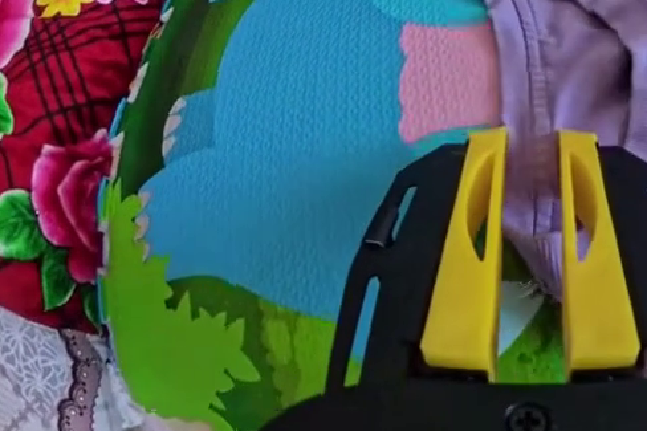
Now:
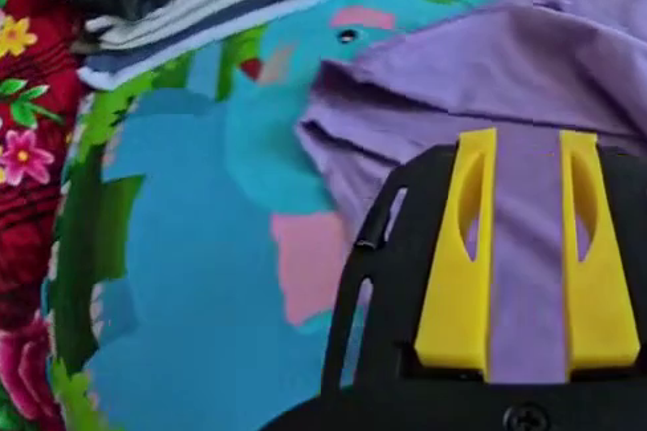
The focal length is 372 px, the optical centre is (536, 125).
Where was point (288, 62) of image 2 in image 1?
out of view
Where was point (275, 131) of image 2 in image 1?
out of view
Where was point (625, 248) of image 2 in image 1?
on the gripper
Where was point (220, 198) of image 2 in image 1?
[344, 8]
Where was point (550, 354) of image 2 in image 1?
out of view
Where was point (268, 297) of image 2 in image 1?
[381, 113]
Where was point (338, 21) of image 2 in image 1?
out of view
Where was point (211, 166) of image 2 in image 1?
out of view
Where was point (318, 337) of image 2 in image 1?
hidden
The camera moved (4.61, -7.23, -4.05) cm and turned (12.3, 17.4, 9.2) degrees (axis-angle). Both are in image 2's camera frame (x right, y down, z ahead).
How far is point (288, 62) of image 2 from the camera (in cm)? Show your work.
Same point in image 1: out of view, so can't triangulate
Depth ≈ 36.6 cm
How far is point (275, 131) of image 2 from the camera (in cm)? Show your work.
Same point in image 1: out of view, so can't triangulate
Depth ≈ 30.7 cm
